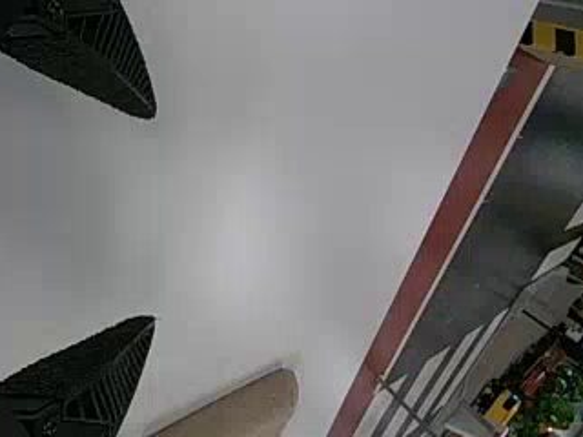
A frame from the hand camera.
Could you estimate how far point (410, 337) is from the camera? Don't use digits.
eleven feet

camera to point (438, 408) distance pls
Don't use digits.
twenty feet

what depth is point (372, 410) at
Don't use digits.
thirteen feet

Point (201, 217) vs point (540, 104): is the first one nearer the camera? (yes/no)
yes

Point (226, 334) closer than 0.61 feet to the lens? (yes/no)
no

